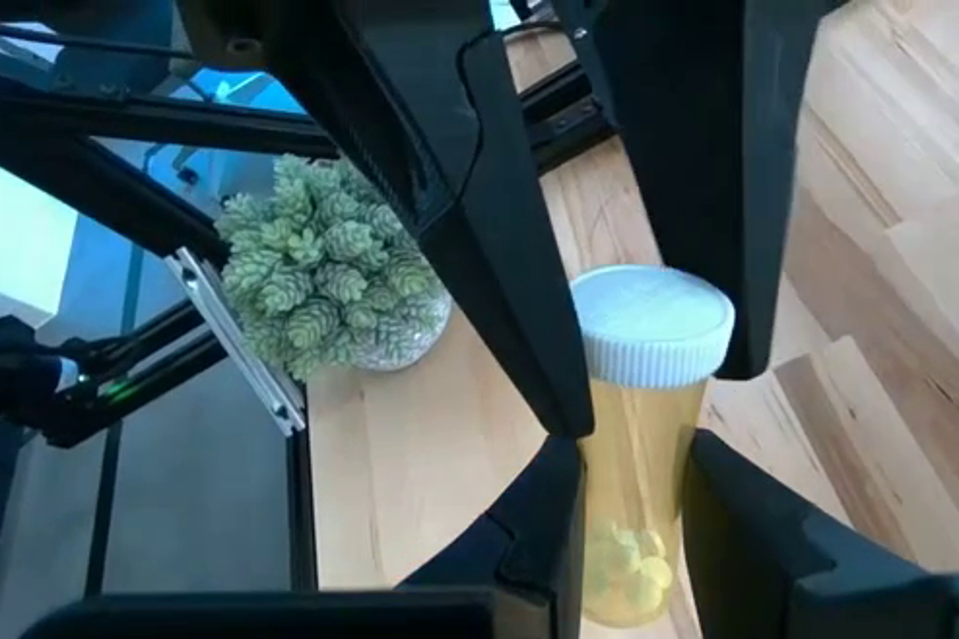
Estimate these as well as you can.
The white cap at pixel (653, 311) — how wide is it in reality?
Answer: Somewhere near 2.1 cm.
